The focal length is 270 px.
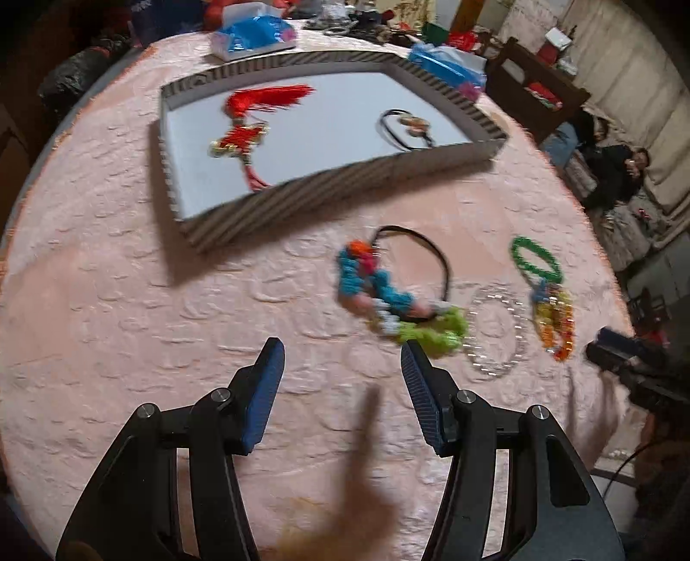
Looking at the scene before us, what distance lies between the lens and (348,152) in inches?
8.23

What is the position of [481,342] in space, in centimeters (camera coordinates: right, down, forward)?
(9.5, 4.0, 16.0)

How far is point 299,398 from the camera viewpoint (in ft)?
0.427

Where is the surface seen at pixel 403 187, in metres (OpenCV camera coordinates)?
(0.051, -0.077, 0.203)

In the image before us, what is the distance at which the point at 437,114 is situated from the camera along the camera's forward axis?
27.4 cm

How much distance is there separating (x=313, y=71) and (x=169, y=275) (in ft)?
1.013

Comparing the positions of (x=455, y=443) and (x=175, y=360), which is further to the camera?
(x=175, y=360)

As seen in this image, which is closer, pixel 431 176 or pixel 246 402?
pixel 246 402

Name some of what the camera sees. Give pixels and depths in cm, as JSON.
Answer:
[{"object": "striped tray", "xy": [345, 181], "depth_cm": 16.6}, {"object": "desk", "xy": [130, 302], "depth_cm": 13.1}]

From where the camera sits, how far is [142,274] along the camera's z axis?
0.140m

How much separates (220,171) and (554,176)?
453 mm

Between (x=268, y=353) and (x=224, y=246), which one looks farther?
(x=224, y=246)

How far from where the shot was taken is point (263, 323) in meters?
0.143

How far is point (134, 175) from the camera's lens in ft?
0.559

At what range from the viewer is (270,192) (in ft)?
0.450

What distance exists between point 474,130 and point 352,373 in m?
0.306

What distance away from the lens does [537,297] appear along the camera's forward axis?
0.596ft

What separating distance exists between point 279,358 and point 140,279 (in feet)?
0.371
